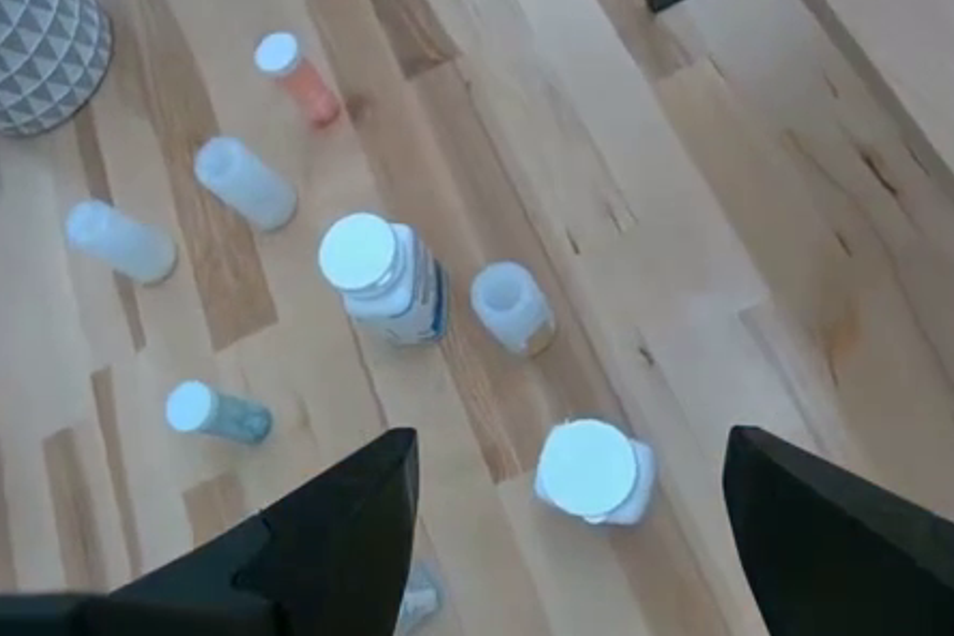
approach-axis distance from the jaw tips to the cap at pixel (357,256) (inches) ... 9.0
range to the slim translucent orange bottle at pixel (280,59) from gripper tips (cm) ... 38.1
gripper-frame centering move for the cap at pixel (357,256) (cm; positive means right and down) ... [-8.5, 2.3]
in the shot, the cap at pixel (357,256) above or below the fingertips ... above
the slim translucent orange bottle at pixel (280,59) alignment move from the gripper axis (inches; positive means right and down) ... [-5.9, -2.7]
